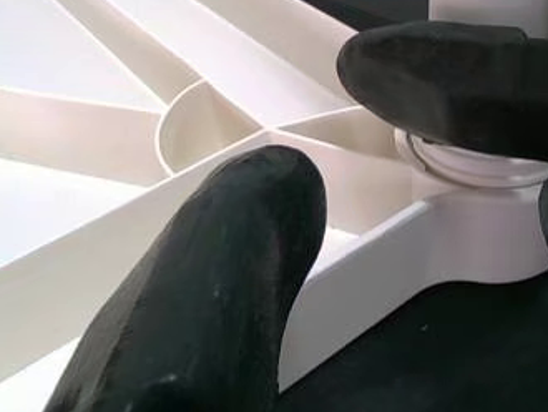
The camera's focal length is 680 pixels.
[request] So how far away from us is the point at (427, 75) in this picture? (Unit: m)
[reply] 0.129
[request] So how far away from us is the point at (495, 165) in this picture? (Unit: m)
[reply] 0.139
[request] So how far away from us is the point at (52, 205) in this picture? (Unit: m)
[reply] 0.209
